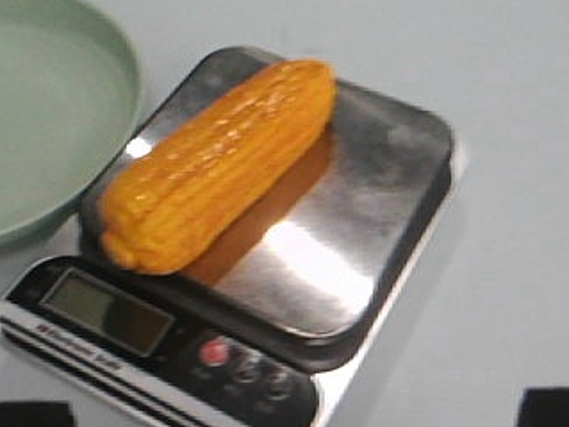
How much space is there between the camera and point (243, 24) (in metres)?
0.524

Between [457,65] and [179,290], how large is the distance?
0.225 m

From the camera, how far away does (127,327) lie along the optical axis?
0.364 meters

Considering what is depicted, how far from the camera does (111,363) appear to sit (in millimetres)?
353

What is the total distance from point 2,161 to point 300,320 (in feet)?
0.621

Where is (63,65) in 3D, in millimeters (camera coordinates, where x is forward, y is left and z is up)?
(487, 123, 82)

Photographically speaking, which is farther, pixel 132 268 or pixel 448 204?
pixel 448 204

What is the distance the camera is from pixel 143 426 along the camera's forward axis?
362 millimetres

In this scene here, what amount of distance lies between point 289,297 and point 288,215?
0.140ft

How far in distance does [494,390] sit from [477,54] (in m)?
0.216

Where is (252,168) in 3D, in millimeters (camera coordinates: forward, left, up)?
(365, 13, 19)

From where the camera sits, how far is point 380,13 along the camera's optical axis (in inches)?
20.89

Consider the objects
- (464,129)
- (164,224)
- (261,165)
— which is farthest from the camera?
(464,129)

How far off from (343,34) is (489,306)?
198mm

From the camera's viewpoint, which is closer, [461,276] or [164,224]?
[164,224]

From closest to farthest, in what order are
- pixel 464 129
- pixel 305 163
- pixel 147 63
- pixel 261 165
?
pixel 261 165 → pixel 305 163 → pixel 464 129 → pixel 147 63

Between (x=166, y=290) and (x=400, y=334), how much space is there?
105 millimetres

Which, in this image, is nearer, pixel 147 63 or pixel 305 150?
pixel 305 150

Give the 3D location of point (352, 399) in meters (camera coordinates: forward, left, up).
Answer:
(0.369, -0.028, -0.078)

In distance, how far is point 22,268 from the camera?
41.1cm

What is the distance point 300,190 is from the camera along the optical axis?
1.288 feet

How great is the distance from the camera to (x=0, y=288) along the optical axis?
404 millimetres

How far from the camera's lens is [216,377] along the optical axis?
0.348 metres
